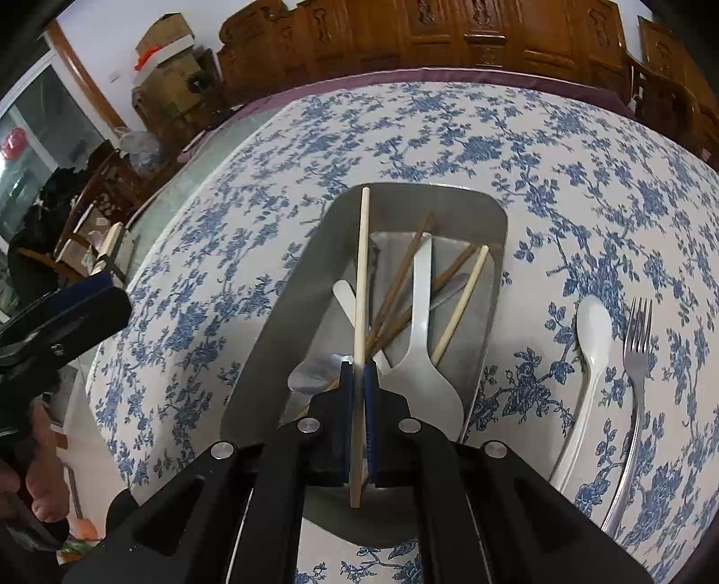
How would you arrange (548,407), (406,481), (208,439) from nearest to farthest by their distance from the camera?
(406,481), (548,407), (208,439)

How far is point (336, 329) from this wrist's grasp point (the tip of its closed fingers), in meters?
0.076

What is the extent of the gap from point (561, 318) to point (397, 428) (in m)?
0.152

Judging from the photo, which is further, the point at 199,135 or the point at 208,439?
the point at 199,135

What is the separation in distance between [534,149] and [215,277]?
0.398m

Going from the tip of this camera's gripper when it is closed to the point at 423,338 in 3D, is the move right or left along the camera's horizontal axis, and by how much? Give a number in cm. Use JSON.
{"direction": "right", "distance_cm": 3.8}

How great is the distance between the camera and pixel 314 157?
34.2 centimetres

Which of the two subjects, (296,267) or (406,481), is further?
(296,267)

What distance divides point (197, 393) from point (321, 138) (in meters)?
0.382

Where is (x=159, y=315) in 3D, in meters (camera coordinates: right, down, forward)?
(-0.257, 0.016, 0.291)

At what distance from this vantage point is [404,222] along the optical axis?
0.697ft

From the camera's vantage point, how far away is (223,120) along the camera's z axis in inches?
46.64

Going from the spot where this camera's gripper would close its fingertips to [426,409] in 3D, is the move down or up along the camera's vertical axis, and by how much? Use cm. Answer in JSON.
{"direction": "down", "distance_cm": 2.2}

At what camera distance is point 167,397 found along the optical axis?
0.223 m

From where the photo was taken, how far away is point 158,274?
0.339m

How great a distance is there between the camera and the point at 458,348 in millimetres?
168

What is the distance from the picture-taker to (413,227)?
0.214 m

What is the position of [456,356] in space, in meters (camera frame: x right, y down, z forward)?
(0.062, 0.034, 0.166)

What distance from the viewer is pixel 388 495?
0.136 meters

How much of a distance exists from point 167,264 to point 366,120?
1.244 ft

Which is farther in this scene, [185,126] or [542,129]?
[185,126]

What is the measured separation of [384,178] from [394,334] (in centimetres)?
18.1

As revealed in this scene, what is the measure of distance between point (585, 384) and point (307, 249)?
20.6cm

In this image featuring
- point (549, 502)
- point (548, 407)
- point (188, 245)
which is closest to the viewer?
point (549, 502)

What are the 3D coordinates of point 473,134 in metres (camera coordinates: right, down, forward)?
(0.144, -0.209, 0.277)

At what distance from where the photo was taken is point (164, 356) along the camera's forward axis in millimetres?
252

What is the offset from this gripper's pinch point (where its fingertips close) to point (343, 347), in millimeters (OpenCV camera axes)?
(-11, -6, 63)
